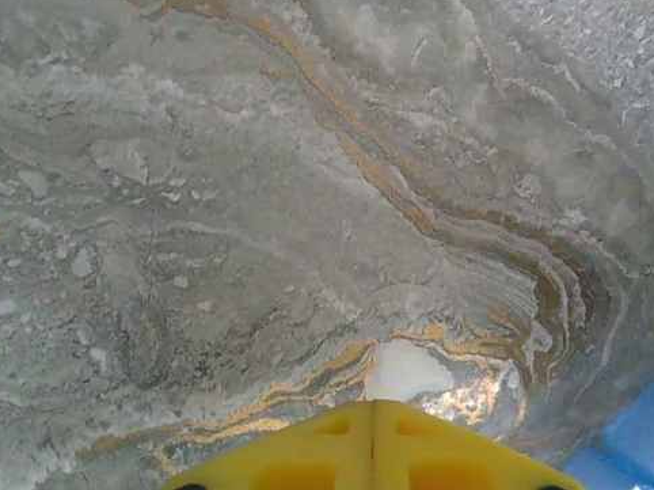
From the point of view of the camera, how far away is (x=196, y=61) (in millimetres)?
104

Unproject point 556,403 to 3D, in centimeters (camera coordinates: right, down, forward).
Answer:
(5.9, 4.1, 13.4)

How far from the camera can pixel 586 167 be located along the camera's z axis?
127mm

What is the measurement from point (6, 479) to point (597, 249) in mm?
140

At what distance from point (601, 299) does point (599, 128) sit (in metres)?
0.044

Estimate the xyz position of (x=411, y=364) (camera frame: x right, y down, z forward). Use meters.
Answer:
(0.020, 0.028, 0.123)

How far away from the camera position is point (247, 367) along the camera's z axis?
0.115 m

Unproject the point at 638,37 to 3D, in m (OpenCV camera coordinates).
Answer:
(0.077, -0.052, 0.125)

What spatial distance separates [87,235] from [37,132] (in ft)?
0.068

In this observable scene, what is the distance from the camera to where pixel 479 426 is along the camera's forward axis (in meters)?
0.130

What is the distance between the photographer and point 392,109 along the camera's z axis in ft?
0.374

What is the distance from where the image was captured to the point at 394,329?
4.76 inches

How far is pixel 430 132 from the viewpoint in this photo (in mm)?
116

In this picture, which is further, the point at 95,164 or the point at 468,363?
the point at 468,363

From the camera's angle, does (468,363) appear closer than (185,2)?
No

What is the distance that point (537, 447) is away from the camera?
134 mm

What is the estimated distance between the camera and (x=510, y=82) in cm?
11.9

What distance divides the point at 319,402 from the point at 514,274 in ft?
0.180

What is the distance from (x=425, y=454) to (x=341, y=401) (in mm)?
51

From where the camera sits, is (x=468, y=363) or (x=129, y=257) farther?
(x=468, y=363)
